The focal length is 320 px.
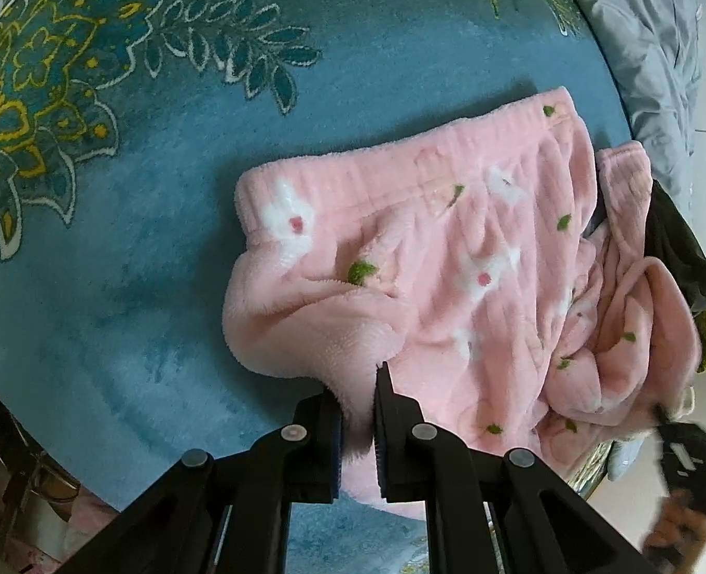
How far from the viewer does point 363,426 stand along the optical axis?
0.098 meters

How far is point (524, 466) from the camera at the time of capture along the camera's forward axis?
61 mm

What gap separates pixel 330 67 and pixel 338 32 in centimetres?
2.8

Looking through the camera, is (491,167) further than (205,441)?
Yes

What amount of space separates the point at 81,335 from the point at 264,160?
0.426 feet

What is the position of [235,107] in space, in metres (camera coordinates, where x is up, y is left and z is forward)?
(0.087, 0.057, 0.130)

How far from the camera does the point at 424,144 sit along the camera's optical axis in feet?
0.542

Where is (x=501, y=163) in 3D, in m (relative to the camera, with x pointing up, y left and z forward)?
(0.085, -0.102, 0.191)

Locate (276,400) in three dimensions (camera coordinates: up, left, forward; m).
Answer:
(-0.065, 0.044, 0.171)

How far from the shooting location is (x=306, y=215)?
14.1 centimetres

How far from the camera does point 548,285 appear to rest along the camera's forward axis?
232 mm

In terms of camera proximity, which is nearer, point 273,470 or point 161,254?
point 273,470

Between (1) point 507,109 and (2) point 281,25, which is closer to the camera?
(2) point 281,25

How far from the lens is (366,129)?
6.39 inches

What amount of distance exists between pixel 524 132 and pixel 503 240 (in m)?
0.088

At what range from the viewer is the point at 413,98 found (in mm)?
171

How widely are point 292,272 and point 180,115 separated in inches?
3.75

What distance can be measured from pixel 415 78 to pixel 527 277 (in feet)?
0.541

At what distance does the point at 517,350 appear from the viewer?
0.211 meters

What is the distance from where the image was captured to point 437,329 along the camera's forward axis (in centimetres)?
18.7

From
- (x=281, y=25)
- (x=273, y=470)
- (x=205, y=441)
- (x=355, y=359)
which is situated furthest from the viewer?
(x=205, y=441)

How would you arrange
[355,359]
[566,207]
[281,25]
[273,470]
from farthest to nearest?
[566,207] > [281,25] > [355,359] > [273,470]

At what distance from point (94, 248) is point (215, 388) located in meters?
0.097
